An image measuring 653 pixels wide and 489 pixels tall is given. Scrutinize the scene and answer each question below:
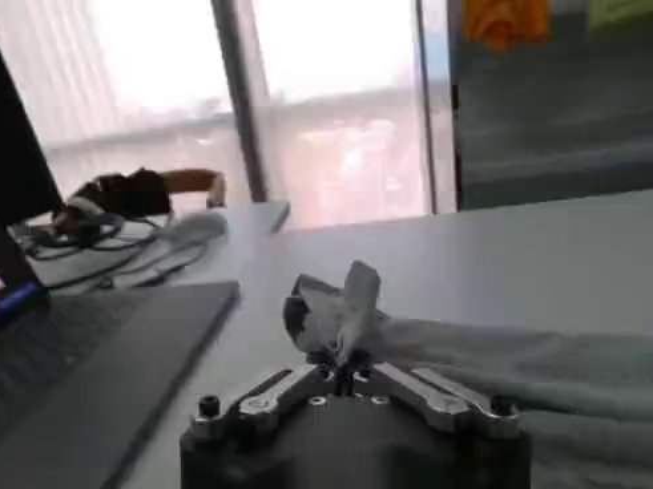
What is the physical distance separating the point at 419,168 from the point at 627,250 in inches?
51.97

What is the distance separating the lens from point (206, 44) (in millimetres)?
1718

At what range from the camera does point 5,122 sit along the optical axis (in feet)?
1.89

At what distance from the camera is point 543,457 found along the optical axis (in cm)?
22.9

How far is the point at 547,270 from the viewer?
0.43 metres

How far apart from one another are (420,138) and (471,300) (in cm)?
138.4

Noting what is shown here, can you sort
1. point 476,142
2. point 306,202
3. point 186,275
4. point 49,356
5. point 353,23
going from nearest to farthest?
1. point 49,356
2. point 186,275
3. point 476,142
4. point 353,23
5. point 306,202

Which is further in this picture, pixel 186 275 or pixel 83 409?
pixel 186 275

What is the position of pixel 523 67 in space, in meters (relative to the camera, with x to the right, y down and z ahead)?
(0.613, -0.553, 1.385)

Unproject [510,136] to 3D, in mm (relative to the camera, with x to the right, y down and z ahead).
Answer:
(580, -343, 1406)

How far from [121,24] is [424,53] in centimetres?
121.0

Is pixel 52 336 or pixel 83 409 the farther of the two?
pixel 52 336

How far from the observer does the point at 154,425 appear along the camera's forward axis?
11.63 inches

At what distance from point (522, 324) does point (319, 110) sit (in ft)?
4.93

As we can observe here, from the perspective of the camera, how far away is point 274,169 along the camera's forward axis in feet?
6.03

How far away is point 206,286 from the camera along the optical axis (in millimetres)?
485

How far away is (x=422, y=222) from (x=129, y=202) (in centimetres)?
133.3

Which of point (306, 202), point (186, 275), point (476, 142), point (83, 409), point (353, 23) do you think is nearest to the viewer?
point (83, 409)

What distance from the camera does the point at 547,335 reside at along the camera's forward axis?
0.32 metres

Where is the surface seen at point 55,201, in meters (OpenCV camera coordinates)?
(-0.409, -0.065, 0.646)

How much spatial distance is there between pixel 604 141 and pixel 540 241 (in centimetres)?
87.9

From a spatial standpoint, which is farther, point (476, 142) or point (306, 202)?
point (306, 202)

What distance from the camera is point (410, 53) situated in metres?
1.58
